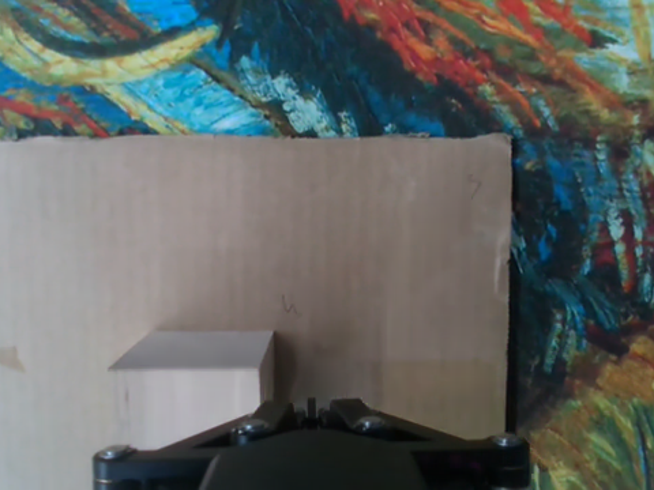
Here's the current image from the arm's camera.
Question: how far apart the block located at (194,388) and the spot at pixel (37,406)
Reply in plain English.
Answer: From the block located at (194,388) to the spot at pixel (37,406) it is 4.8 inches.

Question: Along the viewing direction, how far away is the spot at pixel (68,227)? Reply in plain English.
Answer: Relative to the camera, the spot at pixel (68,227) sits at a depth of 11.4 inches.

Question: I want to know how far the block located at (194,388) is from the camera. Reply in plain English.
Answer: The depth at the block located at (194,388) is 8.8 inches.

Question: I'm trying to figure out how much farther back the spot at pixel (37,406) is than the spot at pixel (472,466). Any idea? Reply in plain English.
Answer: The depth of the spot at pixel (37,406) minus the depth of the spot at pixel (472,466) comes out to 7.0 inches.

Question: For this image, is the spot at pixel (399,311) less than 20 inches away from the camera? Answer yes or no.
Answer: yes

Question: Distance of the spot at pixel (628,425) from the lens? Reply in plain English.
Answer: Relative to the camera, the spot at pixel (628,425) sits at a depth of 12.1 inches.

